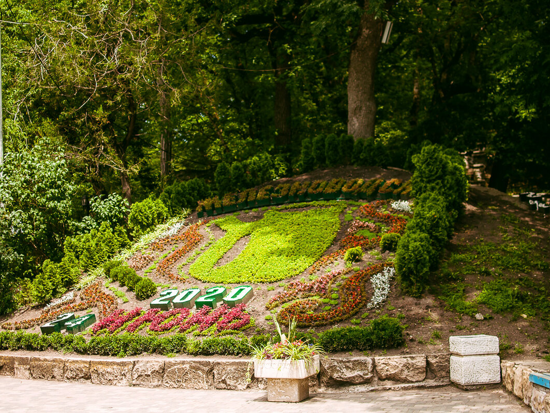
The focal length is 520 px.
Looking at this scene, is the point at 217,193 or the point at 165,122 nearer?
the point at 217,193

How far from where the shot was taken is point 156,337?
340 inches

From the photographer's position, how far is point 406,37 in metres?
19.8

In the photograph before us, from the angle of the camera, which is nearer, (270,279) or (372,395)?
(372,395)

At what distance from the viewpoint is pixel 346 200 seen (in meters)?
13.1

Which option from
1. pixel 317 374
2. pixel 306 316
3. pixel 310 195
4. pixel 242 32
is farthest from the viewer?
pixel 242 32

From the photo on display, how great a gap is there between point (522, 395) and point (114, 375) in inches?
224

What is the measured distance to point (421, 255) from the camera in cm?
848

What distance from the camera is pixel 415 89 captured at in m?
22.6

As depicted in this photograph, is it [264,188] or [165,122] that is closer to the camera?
[264,188]

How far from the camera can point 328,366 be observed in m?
6.96

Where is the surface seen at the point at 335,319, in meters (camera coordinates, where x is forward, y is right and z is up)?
(8.14, 0.95, -1.77)

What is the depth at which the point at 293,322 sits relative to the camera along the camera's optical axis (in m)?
7.39

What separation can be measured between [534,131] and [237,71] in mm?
11284

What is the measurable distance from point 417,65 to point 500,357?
16.2 meters

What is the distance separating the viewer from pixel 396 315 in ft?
26.3

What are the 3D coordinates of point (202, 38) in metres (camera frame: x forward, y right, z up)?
(17.99, -2.53, 5.86)

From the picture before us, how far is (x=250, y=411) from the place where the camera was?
19.3 ft

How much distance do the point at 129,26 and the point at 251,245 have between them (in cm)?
887

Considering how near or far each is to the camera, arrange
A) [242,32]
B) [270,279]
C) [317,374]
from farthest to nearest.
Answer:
[242,32], [270,279], [317,374]

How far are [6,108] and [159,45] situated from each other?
5.01 m

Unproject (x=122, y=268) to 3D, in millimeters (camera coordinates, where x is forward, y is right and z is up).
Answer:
(11556, -3417, -1383)

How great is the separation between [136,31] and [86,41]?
165 centimetres
